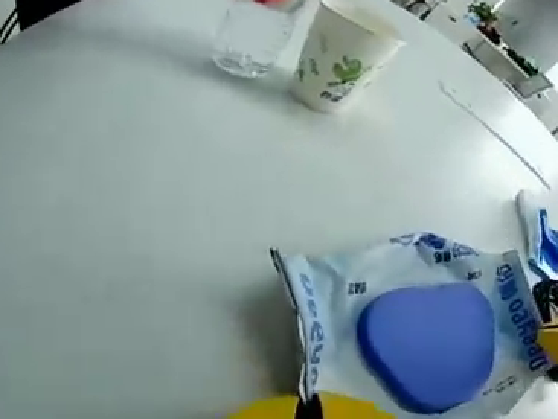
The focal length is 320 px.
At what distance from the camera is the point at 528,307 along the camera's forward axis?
164 millimetres

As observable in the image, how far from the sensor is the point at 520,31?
142.02 inches

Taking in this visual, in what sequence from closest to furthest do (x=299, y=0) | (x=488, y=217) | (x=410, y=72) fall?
(x=299, y=0) → (x=488, y=217) → (x=410, y=72)

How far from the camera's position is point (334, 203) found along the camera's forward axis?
0.19 m

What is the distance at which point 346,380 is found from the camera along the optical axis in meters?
0.13

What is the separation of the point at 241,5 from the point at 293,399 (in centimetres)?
22.8

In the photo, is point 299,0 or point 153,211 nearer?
point 153,211

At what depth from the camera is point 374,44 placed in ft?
0.62

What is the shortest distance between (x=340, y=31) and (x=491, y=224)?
22.0cm

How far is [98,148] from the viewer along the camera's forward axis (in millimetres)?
160

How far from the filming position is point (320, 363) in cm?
13.0

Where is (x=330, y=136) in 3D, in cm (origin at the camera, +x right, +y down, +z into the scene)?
(3.7, -5.5, 23.2)

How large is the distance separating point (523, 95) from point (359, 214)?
3.29 meters

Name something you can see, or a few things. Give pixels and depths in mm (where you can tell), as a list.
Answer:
- white round table (87,238): 131 mm
- crinkly clear wipes pack (423,339)

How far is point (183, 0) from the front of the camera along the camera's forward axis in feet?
1.00

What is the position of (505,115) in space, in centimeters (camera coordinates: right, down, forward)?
(47.6, -22.4, 55.0)

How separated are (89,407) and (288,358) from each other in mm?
90

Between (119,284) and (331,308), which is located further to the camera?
(331,308)
